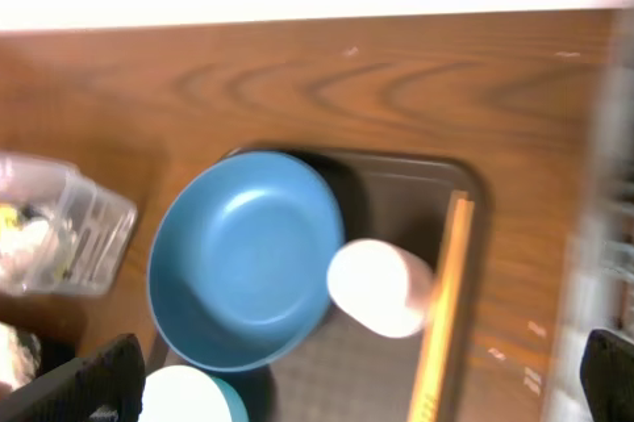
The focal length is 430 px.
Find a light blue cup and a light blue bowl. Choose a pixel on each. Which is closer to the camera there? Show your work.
Light blue cup: pixel (192, 420), depth: about 39.0 cm
Light blue bowl: pixel (247, 241), depth: about 44.2 cm
Compare the depths: 39.0 < 44.2
Closer: light blue cup
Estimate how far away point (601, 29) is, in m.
0.400
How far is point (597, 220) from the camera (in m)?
0.292
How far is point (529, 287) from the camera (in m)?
0.351
